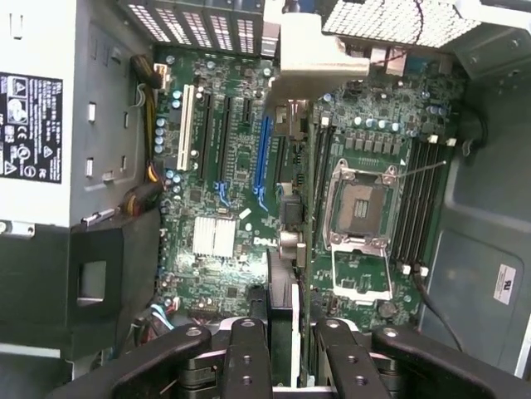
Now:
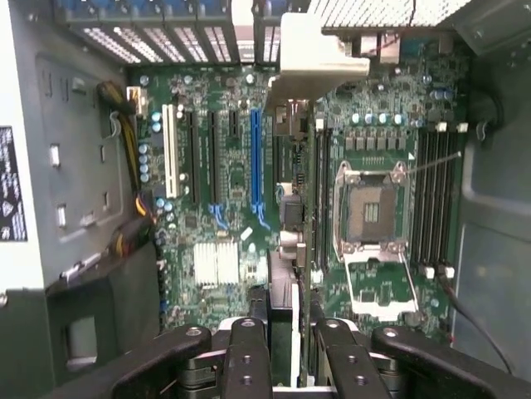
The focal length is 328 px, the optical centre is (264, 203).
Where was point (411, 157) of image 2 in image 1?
[402, 163]
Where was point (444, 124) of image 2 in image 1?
[435, 136]
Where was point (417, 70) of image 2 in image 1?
[418, 85]
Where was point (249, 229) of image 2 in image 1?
[248, 210]
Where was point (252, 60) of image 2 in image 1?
[272, 55]
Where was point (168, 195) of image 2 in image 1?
[179, 168]
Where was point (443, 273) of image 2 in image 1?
[418, 271]
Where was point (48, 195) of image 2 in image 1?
[82, 146]
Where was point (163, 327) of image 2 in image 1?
[156, 290]
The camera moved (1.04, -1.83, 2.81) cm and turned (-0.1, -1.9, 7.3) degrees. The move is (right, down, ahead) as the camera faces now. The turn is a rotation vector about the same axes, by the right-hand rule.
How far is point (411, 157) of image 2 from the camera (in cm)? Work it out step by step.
Match in image 1: (402, 163)
Lens distortion: small
Without the rotation = (402, 163) rotated by (0.1, 1.9, -7.3) degrees = (409, 144)
Parallax in y = 144 - 157 = -13 px
Pixels from centre = 144 - 203 = -59 px
Depth = (focal length × move down - pixels from centre × move ahead) / parallax = (328 × (-1.83) - (-59) × 2.81) / (-13) = (-600.24 - (-165.79)) / (-13) = -434.45 / (-13) = 33.4 cm
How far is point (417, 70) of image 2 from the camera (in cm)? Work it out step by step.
Match in image 1: (418, 85)
Lens distortion: small
Without the rotation = (418, 85) rotated by (0.1, 1.9, -7.3) degrees = (415, 63)
Parallax in y = 63 - 70 = -7 px, too small to triangulate
Depth ≈ 31.2 cm
